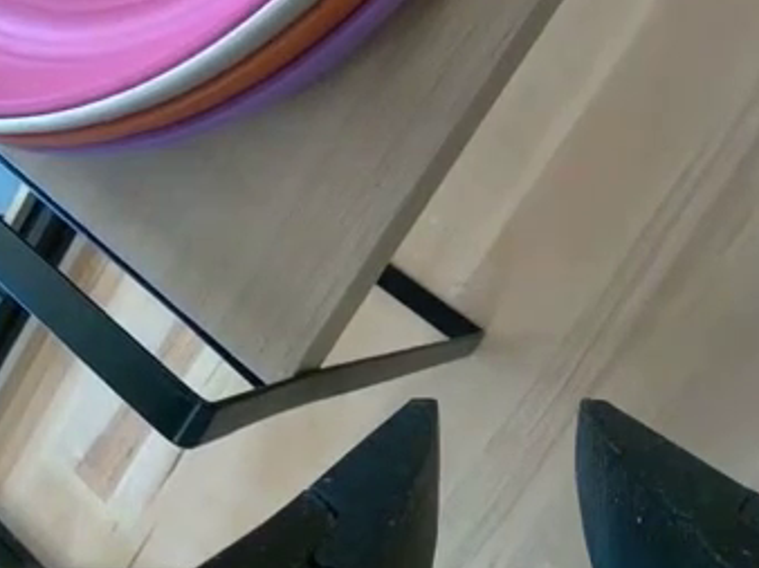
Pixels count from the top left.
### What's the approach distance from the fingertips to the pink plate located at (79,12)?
Approximately 54 millimeters.

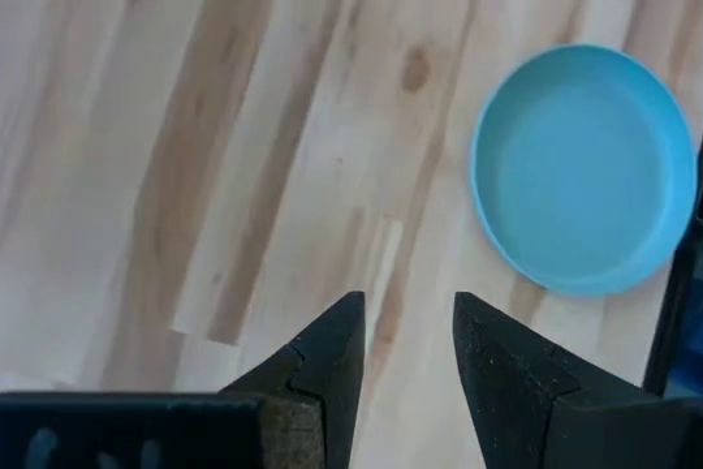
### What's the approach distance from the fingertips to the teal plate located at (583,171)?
Approximately 232 millimeters.

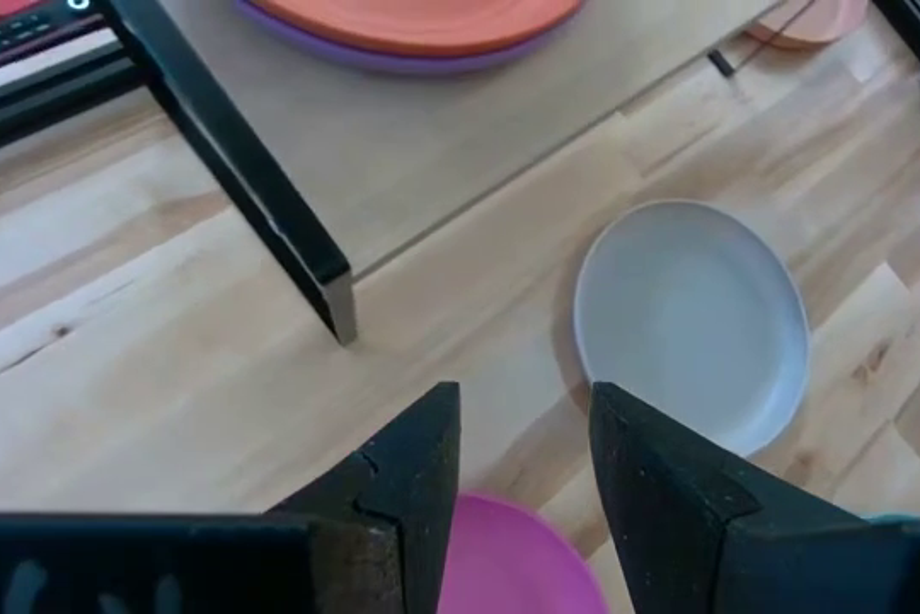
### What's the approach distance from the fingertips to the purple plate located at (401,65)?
Approximately 128 millimeters.

